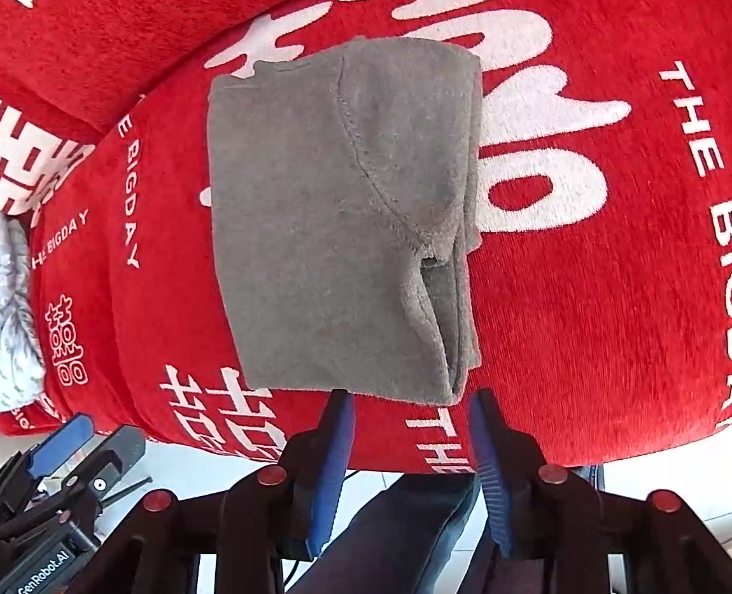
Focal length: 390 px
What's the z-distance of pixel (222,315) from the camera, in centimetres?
Close to 45.6 cm.

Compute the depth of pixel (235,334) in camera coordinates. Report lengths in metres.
Roughly 0.393 m from the viewpoint.

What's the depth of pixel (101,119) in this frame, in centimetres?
Around 55.8 cm.

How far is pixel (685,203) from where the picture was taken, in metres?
It's roughly 0.244 m from the lens.

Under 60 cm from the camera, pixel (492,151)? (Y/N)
Y

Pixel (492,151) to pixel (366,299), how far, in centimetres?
~16.6 cm

